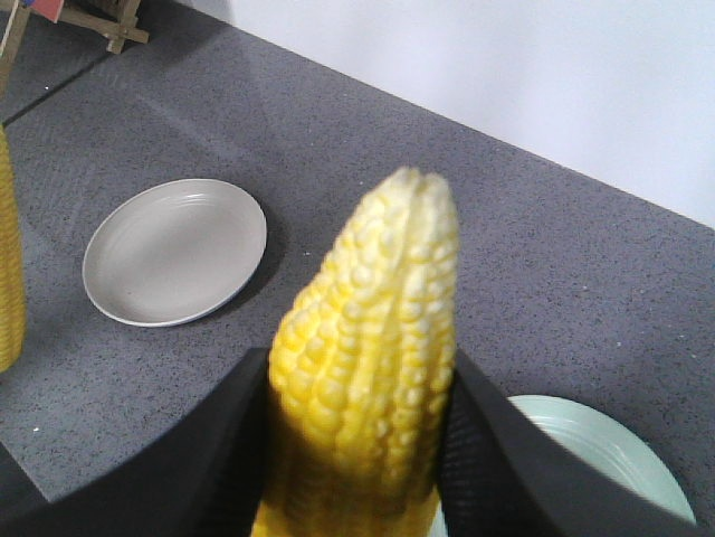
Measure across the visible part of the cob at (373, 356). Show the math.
Real size ~ 3.5 cm
Edge pixels: (272, 346), (452, 364)
Apparent size = sqrt((452 - 272)**2 + (364 - 346)**2) = 181 px
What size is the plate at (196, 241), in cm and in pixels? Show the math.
Real size ~ 20.5 cm
Edge pixels: (88, 296), (260, 210)
Apparent size = sqrt((260 - 88)**2 + (296 - 210)**2) = 192 px
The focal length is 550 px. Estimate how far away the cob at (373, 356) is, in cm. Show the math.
Distance = focal length * real size / apparent size = 550 * 3.5 / 181 = 10.6 cm
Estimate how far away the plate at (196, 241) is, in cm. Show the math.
Distance = focal length * real size / apparent size = 550 * 20.5 / 192 = 58.7 cm
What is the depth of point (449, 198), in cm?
10.4
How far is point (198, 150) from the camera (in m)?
0.763
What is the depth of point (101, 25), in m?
0.910
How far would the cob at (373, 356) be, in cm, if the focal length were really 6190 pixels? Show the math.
Distance = focal length * real size / apparent size = 6190 * 3.5 / 181 = 119.7 cm
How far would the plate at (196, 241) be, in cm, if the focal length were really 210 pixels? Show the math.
Distance = focal length * real size / apparent size = 210 * 20.5 / 192 = 22.4 cm
